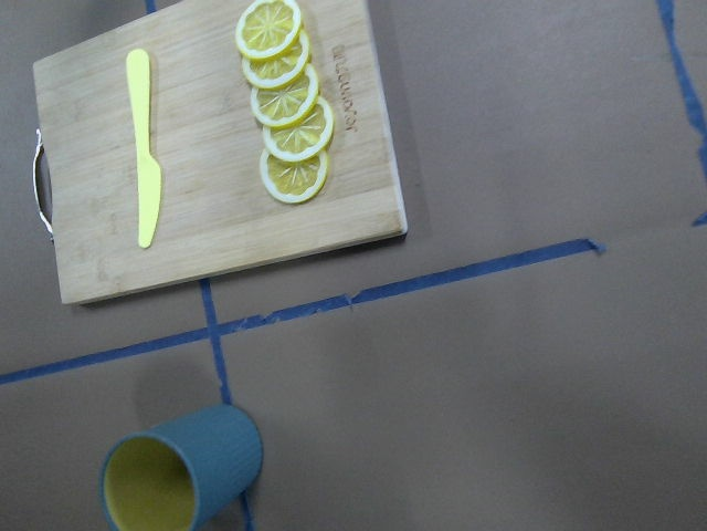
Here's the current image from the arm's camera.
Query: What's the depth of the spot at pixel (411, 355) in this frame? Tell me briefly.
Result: Along the camera's viewing axis, the spot at pixel (411, 355) is 399 millimeters out.
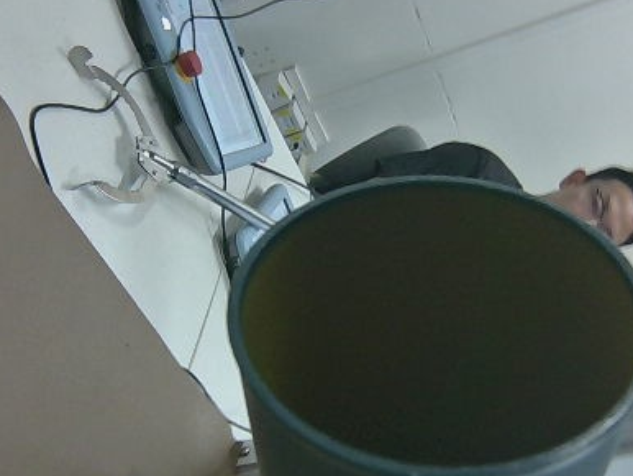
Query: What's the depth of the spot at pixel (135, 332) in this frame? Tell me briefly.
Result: Along the camera's viewing axis, the spot at pixel (135, 332) is 530 millimeters out.
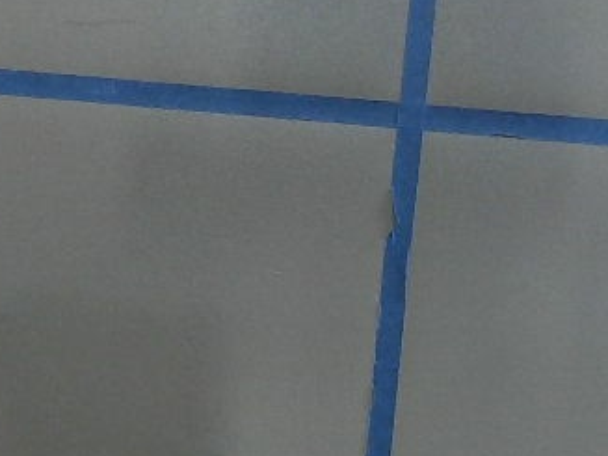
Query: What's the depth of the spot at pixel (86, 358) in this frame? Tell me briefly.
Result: Along the camera's viewing axis, the spot at pixel (86, 358) is 332 millimeters out.
